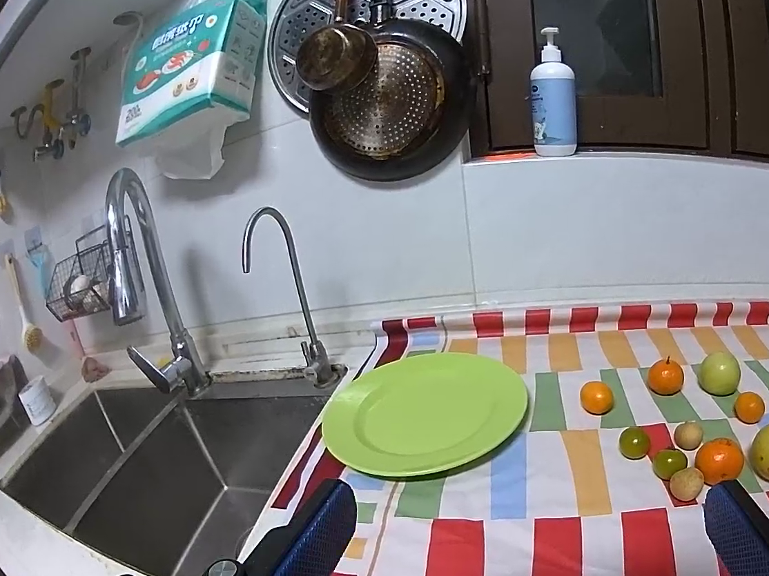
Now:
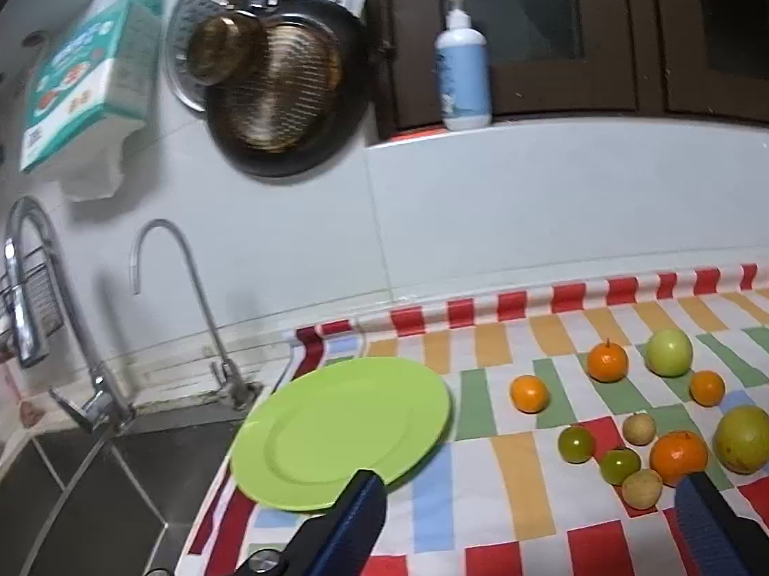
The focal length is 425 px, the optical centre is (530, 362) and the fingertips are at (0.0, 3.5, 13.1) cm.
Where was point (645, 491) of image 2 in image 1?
[689, 485]
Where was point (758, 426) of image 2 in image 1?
out of view
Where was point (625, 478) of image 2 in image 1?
[673, 473]
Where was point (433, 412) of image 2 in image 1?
[513, 405]
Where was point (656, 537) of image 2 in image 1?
[694, 524]
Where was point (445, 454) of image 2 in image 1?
[521, 441]
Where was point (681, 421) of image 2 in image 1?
[724, 431]
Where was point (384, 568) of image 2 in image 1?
[463, 528]
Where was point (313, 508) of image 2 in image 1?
[399, 474]
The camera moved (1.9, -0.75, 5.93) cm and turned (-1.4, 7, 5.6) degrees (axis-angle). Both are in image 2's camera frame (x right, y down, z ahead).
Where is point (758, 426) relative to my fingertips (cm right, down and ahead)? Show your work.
In image 1: out of view, so can't triangulate
Depth by eye ~ 27.1 cm
Right of the camera ~ 16.4 cm
Down from the camera ~ 4.6 cm
From the fingertips = (right, down, depth) - fingertips = (16.4, 4.6, 27.1) - (0.0, 3.5, 13.1) = (16.4, 1.1, 14.0) cm
Between the fingers? no
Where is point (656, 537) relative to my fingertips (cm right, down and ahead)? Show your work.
In image 1: (694, 524)
Lens distortion: noticeable, but triangulation still works here
Without the rotation = (694, 524) rotated by (1.4, -7, -5.6) degrees = (649, 493)
Parallax in y = 493 - 537 = -44 px
Pixels from centre = 493 - 362 = 131 px
Depth = (focal length * move down - pixels from centre * move ahead) / parallax = (425 * (-0.75) - 131 * 5.93) / (-44) = (-318.75 - 776.83) / (-44) = -1095.58 / (-44) = 24.9 cm
Right of the camera ~ 8.2 cm
Down from the camera ~ 11.3 cm
From the fingertips = (right, down, depth) - fingertips = (8.2, 11.3, 24.9) - (0.0, 3.5, 13.1) = (8.2, 7.8, 11.8) cm
Between the fingers? no
